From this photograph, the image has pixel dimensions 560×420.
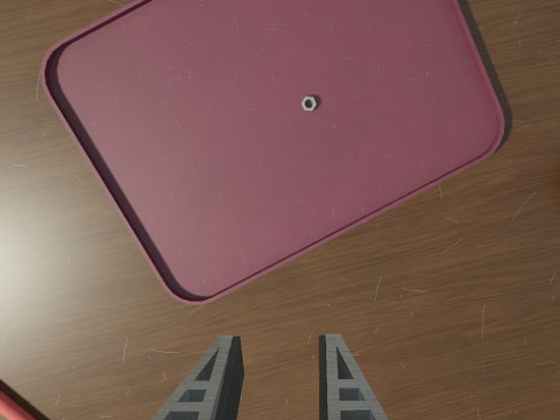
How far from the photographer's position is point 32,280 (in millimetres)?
384

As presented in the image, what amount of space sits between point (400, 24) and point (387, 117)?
0.066 m

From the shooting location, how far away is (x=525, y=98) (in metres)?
0.372

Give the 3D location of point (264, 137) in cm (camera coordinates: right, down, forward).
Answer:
(-1.1, -5.3, 37.0)

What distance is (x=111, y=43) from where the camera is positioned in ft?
1.179

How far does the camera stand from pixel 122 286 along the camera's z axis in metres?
0.386

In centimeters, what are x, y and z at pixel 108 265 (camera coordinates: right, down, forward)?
(-13.1, 4.3, 38.4)

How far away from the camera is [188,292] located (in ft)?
1.262

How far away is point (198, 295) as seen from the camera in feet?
1.263

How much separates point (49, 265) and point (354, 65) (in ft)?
0.896

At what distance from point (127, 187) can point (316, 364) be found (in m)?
0.203

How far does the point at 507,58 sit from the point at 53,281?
0.384 meters

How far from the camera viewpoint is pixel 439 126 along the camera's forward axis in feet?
1.215

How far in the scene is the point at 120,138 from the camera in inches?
14.50
